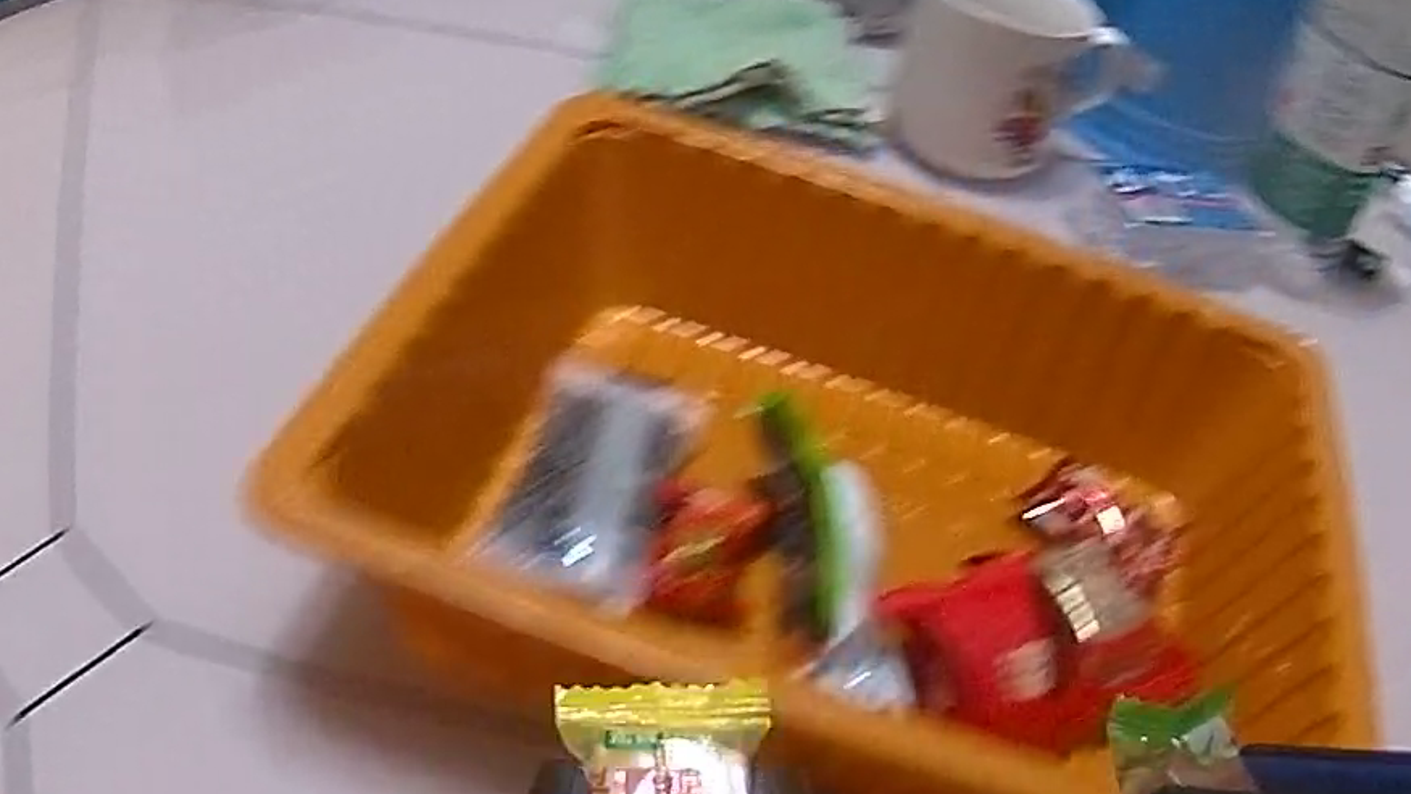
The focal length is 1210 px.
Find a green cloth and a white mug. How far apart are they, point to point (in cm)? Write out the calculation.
Green cloth: pixel (768, 62), depth ~ 50.6 cm
White mug: pixel (1000, 39), depth ~ 46.8 cm
Offset across the image ~ 9.6 cm
Depth offset = 50.6 - 46.8 = 3.8 cm
Straight-line distance = sqrt(offset across the image**2 + depth offset**2) = sqrt(9.6**2 + 3.8**2) = 10.3 cm
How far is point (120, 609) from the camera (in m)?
0.30
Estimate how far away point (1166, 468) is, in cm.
39.8
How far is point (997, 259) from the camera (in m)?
0.38
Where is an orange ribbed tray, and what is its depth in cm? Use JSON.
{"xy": [955, 352], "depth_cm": 39.8}
